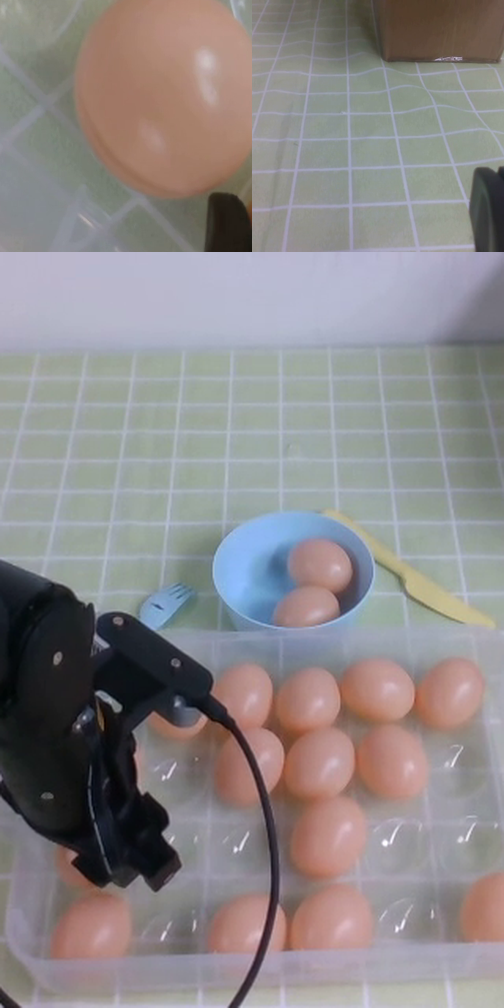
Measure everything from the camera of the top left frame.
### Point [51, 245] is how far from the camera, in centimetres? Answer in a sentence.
Point [51, 245] appears at a camera distance of 14.4 centimetres.

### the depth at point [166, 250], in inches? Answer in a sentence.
Measured from the camera, point [166, 250] is 5.5 inches away.

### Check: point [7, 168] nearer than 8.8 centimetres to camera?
no

